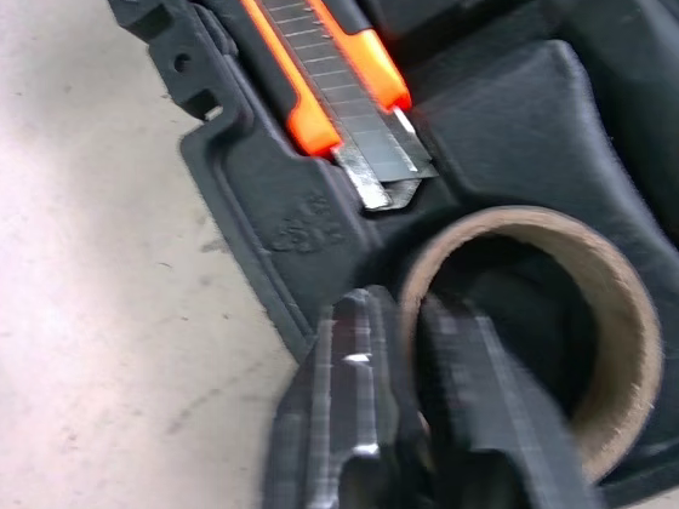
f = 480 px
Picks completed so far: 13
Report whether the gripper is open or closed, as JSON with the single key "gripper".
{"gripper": "open"}
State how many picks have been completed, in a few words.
13 picks completed
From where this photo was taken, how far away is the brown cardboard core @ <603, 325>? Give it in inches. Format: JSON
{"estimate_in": 3.7}
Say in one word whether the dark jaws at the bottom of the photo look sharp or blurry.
Blurry
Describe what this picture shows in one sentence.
Dark gripper jaws reach over a brown cardboard ring in a black molded case, which also holds an orange and black utility knife and rests on a pale, scuffed surface.
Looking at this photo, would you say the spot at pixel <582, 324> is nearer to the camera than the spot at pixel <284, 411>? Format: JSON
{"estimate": false}
